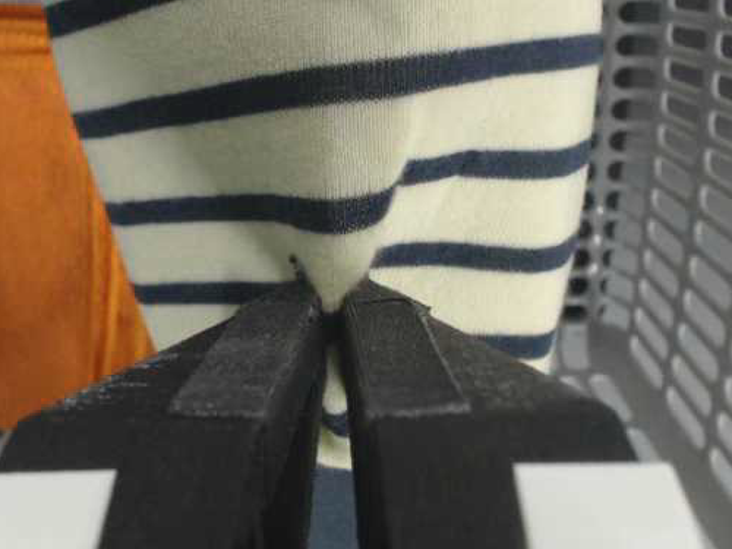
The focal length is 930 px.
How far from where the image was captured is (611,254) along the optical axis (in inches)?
17.02

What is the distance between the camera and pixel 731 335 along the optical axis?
33.3cm

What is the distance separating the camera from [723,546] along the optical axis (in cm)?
33.5

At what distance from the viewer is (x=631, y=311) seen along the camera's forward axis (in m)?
0.421

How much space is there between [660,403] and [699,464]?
38 mm

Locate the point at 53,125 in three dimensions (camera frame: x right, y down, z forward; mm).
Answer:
(-114, -54, 336)

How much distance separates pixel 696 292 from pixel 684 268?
1.3 centimetres

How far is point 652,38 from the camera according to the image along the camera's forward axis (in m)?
0.377

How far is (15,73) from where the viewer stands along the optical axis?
32.8 centimetres

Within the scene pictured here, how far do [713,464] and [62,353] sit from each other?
0.252m

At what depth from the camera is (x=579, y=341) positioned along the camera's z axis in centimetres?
44.7

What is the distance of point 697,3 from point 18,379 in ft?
0.981

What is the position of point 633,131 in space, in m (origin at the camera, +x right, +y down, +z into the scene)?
(0.116, -0.062, 0.405)

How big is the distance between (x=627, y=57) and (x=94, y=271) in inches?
9.08

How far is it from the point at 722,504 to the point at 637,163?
14.8 cm

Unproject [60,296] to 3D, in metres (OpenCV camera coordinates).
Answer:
(-0.117, 0.008, 0.356)

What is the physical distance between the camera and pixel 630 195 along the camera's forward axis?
1.363 feet

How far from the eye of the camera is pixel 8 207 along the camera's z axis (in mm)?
343
